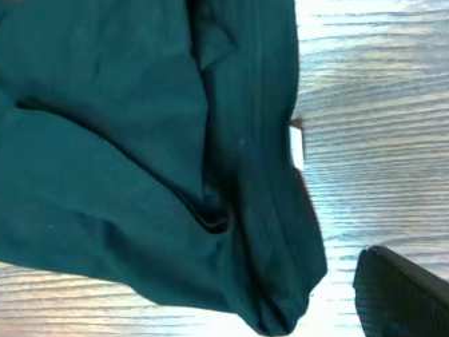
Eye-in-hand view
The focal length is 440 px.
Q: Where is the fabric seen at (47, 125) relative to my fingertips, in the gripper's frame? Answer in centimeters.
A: Using the gripper's own axes, the move from the fingertips to the fabric seen at (47, 125) is 8.4 centimetres left, 6.0 centimetres down and 18.9 centimetres forward.
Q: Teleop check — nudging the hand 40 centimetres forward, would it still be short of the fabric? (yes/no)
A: No.
